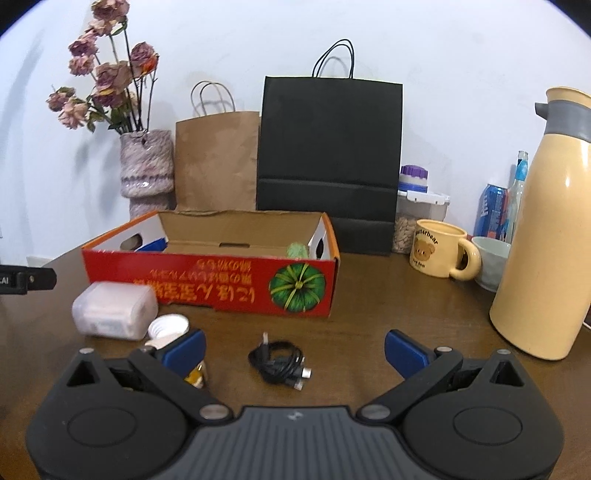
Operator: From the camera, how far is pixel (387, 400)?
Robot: 2.4 in from the camera.
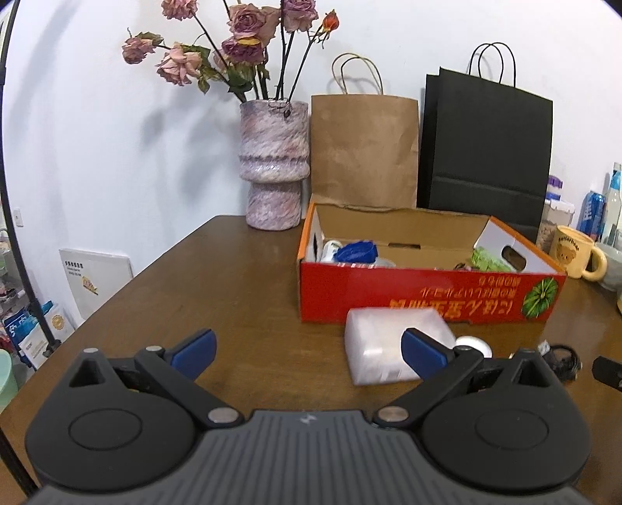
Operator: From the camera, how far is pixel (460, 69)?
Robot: 17.6 in from the camera.
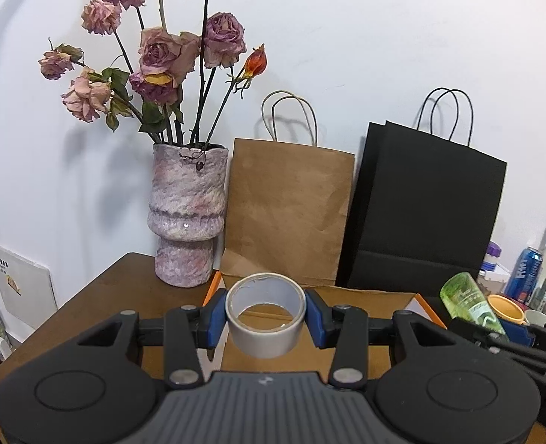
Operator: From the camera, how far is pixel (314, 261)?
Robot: 18.3 in from the camera.
